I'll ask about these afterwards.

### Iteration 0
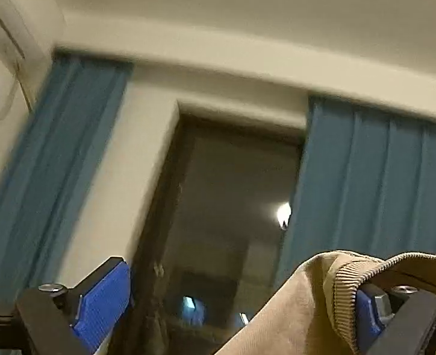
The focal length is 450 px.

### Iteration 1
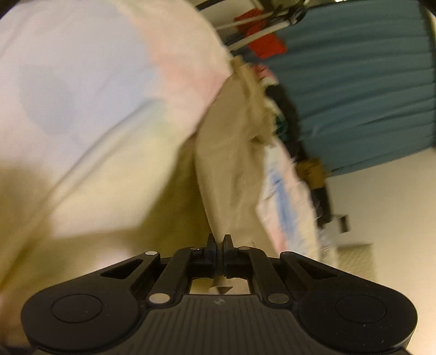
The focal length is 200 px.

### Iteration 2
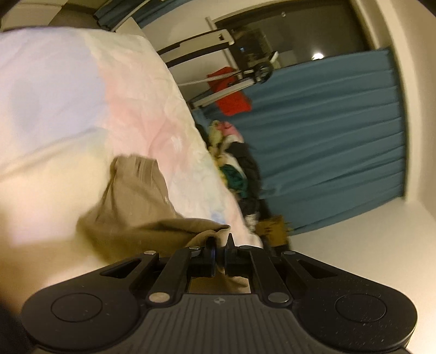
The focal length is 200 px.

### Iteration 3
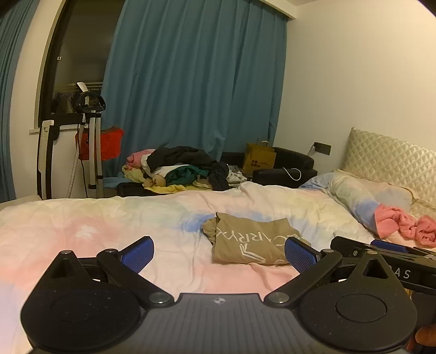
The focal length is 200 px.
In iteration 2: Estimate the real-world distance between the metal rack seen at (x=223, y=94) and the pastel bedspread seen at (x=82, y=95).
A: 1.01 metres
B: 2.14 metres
A
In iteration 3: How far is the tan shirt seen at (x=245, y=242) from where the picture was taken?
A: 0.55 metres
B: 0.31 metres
A
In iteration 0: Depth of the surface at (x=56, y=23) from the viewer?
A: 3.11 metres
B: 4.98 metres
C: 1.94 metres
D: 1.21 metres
C
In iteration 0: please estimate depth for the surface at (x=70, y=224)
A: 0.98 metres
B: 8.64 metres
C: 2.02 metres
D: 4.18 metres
C
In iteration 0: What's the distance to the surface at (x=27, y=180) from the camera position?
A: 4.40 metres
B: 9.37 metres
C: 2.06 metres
C
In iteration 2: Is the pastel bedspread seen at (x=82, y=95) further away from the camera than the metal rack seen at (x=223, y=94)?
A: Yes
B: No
B
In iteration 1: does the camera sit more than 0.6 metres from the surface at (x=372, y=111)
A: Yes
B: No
A
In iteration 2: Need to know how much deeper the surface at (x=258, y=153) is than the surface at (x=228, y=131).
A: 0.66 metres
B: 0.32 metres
B
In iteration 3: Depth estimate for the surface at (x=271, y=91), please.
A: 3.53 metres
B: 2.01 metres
B
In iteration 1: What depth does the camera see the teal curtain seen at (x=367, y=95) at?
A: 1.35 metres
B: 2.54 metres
A
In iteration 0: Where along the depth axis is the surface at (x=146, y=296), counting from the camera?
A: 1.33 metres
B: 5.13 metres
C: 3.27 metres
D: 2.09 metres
D
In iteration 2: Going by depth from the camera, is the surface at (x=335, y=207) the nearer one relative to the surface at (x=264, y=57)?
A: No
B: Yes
A
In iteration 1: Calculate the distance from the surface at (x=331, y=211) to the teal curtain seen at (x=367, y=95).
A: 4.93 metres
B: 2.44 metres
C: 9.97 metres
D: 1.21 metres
D
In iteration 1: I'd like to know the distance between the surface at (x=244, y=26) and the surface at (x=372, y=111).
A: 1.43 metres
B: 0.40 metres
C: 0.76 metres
A
